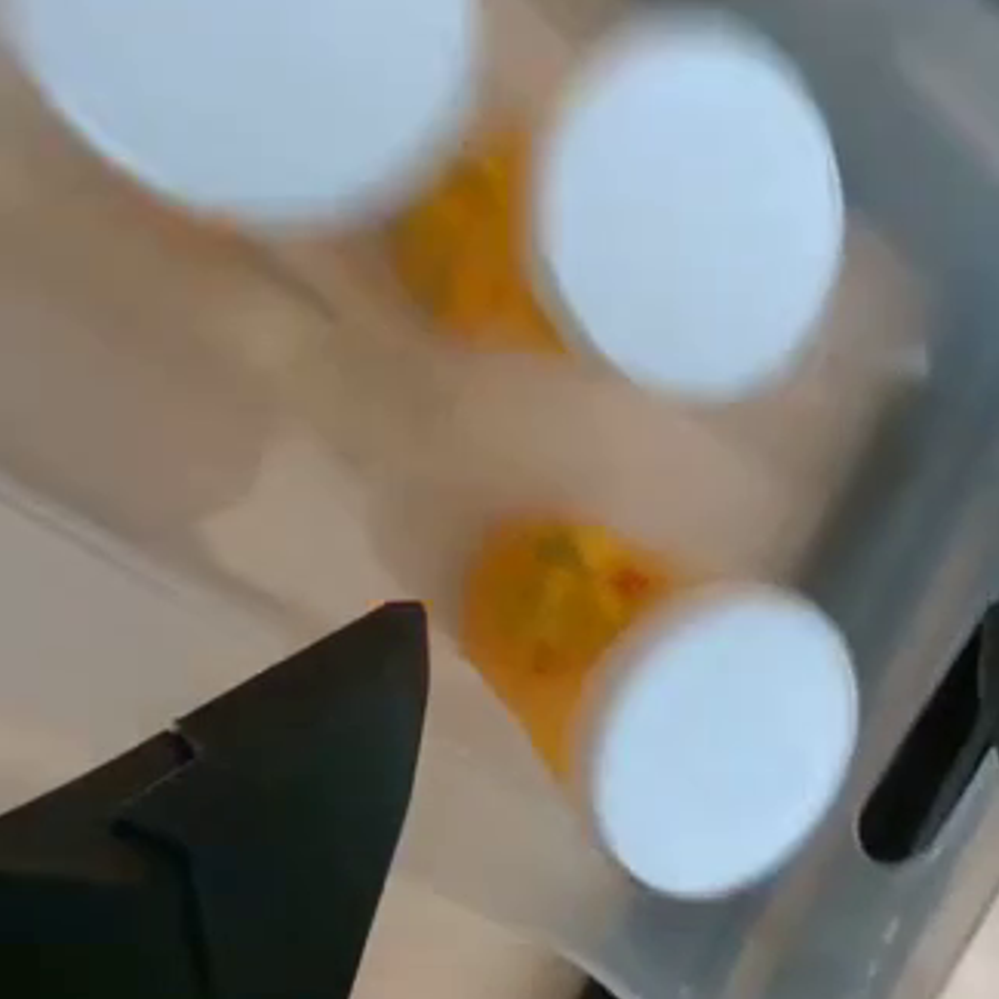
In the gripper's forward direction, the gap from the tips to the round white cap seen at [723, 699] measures 2.3 cm.
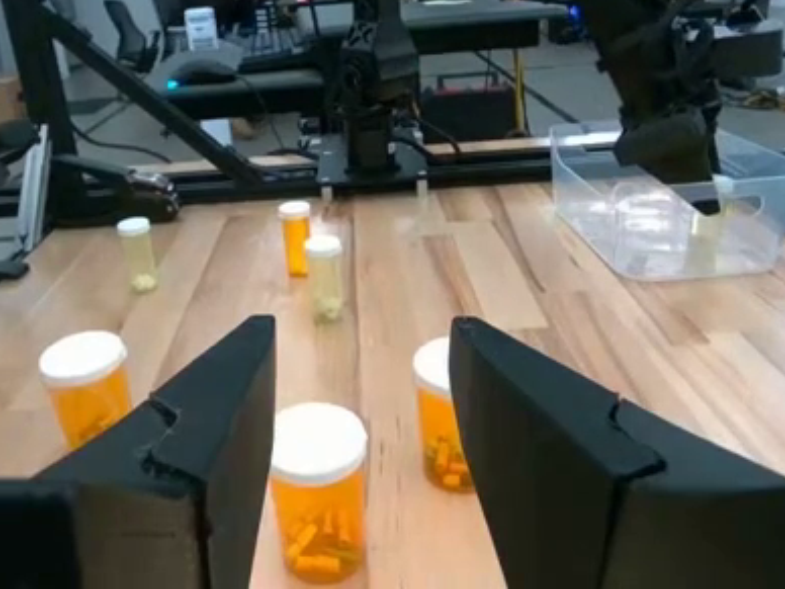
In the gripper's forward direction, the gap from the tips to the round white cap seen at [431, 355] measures 17.8 cm.
